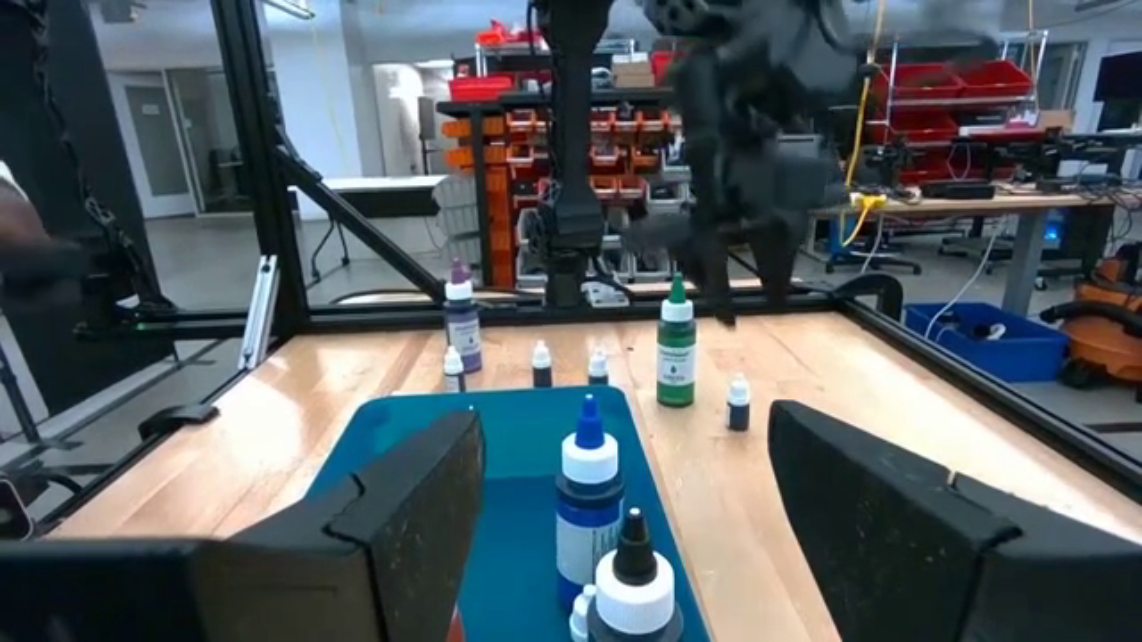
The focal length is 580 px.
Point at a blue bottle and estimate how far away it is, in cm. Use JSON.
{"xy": [589, 482], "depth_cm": 26.7}
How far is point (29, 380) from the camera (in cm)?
209.1
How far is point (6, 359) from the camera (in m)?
2.006
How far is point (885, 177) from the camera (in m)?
2.577
